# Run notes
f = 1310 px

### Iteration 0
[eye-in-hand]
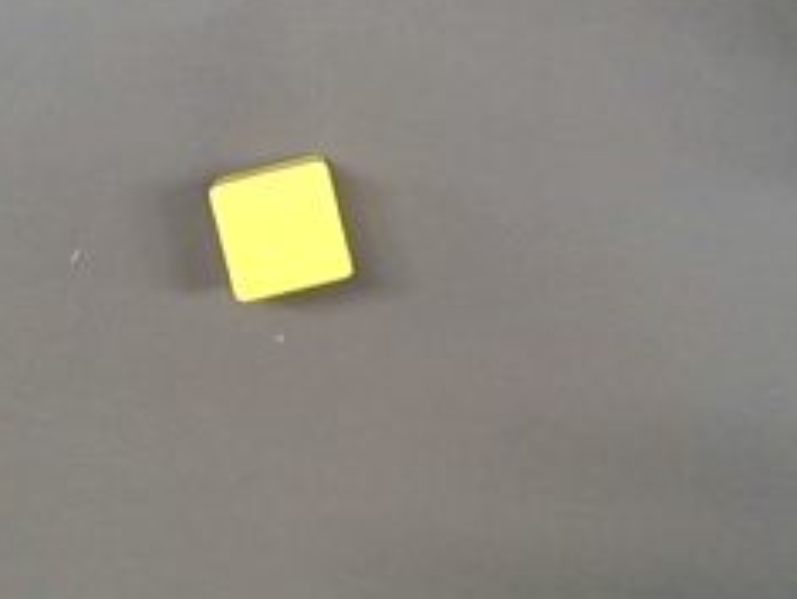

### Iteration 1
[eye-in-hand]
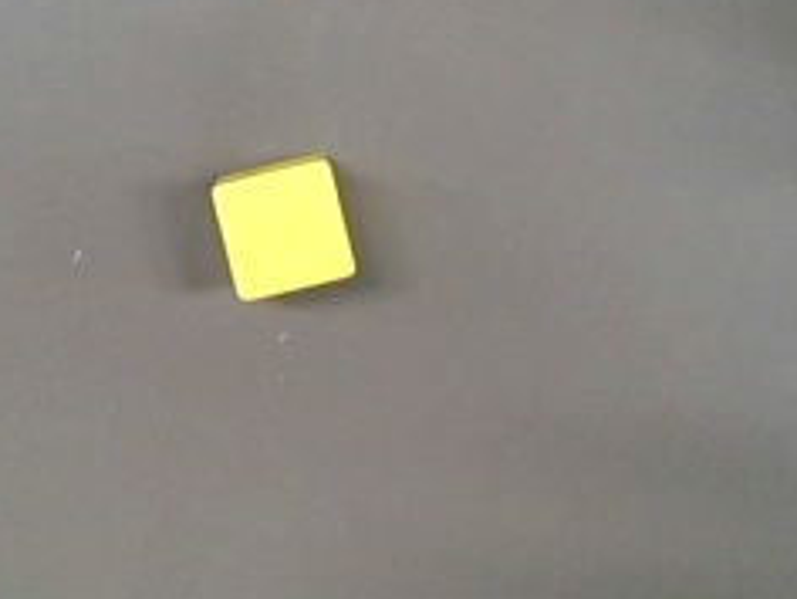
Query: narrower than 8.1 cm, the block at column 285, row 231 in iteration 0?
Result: Yep
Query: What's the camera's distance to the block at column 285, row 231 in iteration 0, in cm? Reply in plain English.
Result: Its depth is about 53.9 cm.
